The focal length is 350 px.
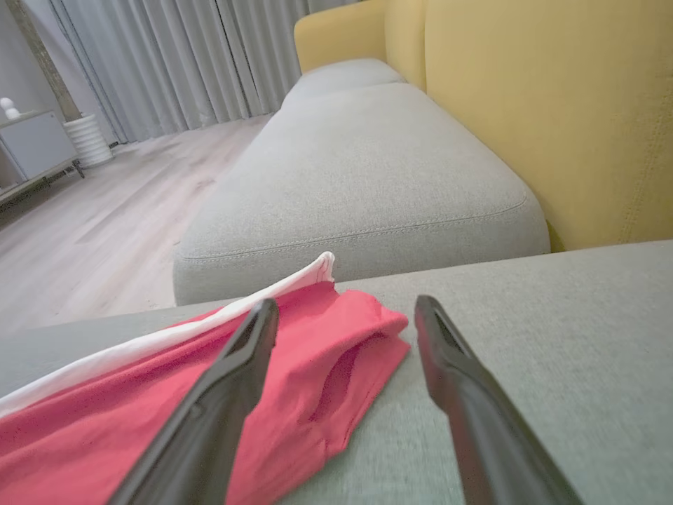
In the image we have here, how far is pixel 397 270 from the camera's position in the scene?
469 millimetres

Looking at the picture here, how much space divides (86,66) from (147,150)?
1.028 meters

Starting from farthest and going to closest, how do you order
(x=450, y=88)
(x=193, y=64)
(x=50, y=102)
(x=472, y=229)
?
(x=193, y=64) > (x=50, y=102) > (x=450, y=88) > (x=472, y=229)

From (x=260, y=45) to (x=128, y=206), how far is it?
2.030 metres

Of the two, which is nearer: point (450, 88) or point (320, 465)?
point (320, 465)

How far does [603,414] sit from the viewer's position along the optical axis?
0.542 ft

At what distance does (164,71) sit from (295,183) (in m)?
3.328

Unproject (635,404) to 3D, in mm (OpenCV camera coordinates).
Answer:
(155, 78, 167)

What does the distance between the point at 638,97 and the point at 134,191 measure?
225.5cm

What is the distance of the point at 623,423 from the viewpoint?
0.159 m

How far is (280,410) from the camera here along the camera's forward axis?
0.537 feet

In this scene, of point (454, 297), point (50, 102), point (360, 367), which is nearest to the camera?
point (360, 367)

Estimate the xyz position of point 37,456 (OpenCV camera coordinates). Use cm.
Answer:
(-15.6, 10.6, 16.8)

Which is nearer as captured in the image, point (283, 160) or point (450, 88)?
point (283, 160)

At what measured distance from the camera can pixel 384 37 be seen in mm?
2288

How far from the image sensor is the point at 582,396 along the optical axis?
0.574 feet

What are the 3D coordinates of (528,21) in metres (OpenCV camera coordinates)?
(0.291, -0.349, 0.534)

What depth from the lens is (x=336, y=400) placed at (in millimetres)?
186

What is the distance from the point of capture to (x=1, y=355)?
12.27 inches

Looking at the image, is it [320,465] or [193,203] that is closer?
[320,465]

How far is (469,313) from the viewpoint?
24.8 cm

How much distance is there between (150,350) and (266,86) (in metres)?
3.427

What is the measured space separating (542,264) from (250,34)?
11.247 ft
